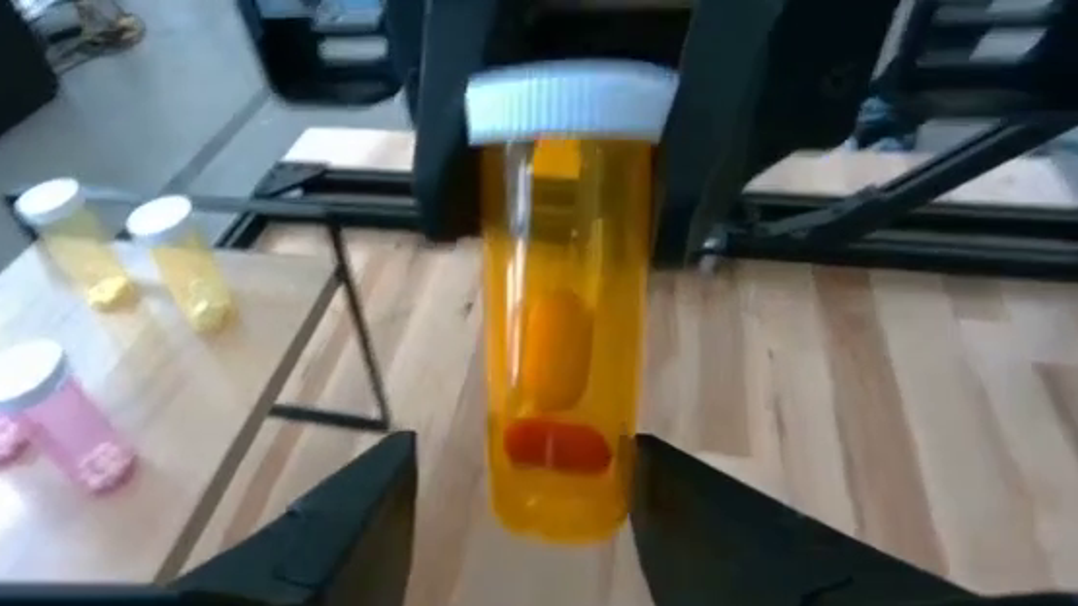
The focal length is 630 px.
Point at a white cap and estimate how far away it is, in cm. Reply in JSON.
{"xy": [599, 96], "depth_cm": 8.6}
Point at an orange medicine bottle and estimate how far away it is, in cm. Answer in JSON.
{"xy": [564, 115], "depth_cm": 8.6}
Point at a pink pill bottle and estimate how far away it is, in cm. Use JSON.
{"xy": [30, 389], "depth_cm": 20.4}
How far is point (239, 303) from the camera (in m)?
0.32
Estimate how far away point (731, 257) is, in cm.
52.3
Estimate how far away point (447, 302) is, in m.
0.52
